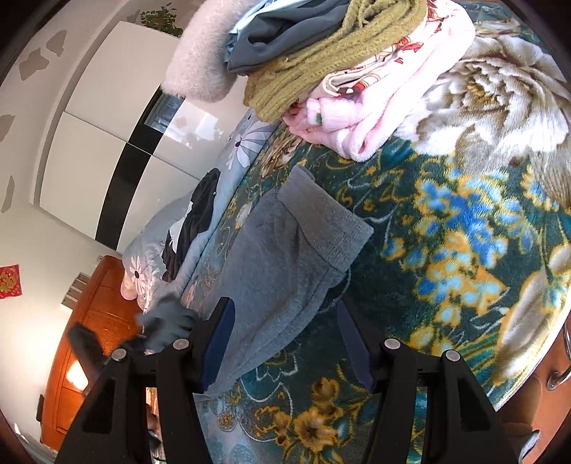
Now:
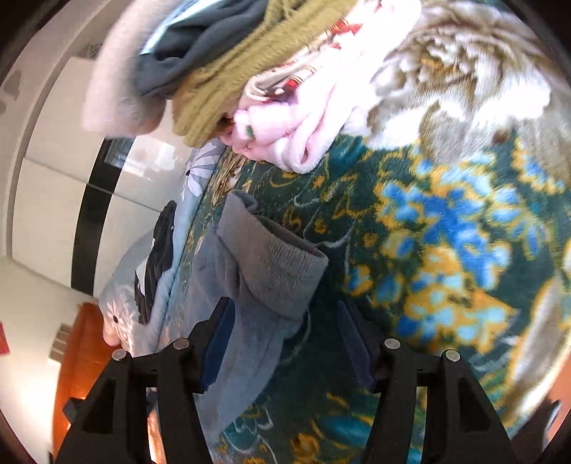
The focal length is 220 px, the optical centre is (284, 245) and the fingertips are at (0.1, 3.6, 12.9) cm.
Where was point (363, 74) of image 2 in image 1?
[418, 88]
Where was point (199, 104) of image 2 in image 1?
[277, 87]
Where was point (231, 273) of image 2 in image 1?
[290, 230]
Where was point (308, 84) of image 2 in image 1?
[372, 89]
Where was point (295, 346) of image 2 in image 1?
[334, 298]
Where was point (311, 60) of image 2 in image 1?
[377, 69]
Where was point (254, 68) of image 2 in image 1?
[330, 67]
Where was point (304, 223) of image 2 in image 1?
[355, 201]
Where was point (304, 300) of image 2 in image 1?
[351, 257]
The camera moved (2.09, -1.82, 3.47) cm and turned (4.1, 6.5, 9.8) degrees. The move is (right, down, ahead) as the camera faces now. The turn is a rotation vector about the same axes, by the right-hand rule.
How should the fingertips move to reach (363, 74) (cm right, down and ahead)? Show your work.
Same point in image 1: (418, 88)
Lens distortion: too large to triangulate
Depth by eye ≈ 13.5 cm
Right of the camera ≈ 6.7 cm
Down from the camera ≈ -14.6 cm
From the fingertips = (right, down, depth) - fingertips = (6.7, -14.6, 13.5) - (0.1, 3.6, 12.9) = (6.6, -18.2, 0.6) cm
Is that point where the fingertips would close? no
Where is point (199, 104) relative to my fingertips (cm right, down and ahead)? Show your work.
Same point in image 1: (277, 87)
Lens distortion: too large to triangulate
Depth by eye ≈ 15.3 cm
Right of the camera ≈ -7.5 cm
Down from the camera ≈ -12.5 cm
From the fingertips = (right, down, depth) - fingertips = (-7.5, -12.5, 15.3) - (0.1, 3.6, 12.9) = (-7.6, -16.1, 2.4) cm
Is that point where the fingertips would close? no
